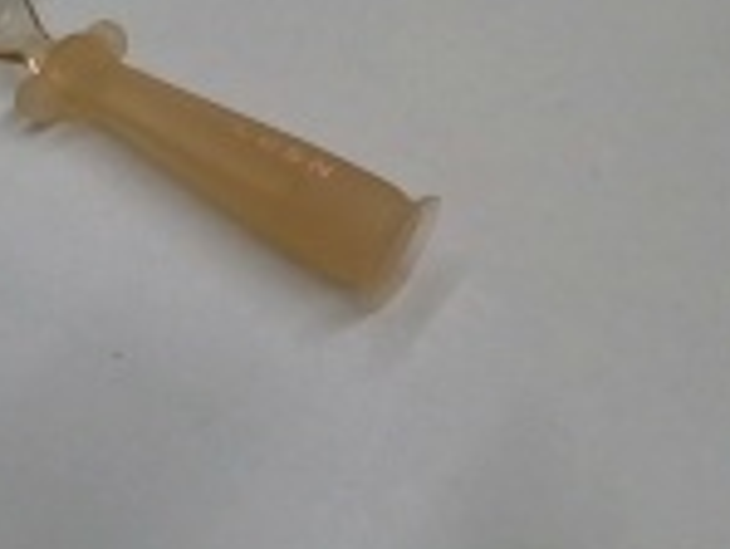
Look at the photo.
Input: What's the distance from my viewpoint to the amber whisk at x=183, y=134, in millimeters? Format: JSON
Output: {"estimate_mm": 186}
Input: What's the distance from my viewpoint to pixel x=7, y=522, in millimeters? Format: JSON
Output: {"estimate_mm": 141}
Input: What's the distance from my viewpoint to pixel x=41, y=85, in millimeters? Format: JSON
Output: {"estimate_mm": 193}
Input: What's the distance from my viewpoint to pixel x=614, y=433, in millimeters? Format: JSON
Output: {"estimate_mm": 176}
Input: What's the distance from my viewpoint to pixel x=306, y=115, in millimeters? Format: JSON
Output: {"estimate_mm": 214}
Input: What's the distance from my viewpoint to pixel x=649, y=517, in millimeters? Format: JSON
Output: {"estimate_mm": 166}
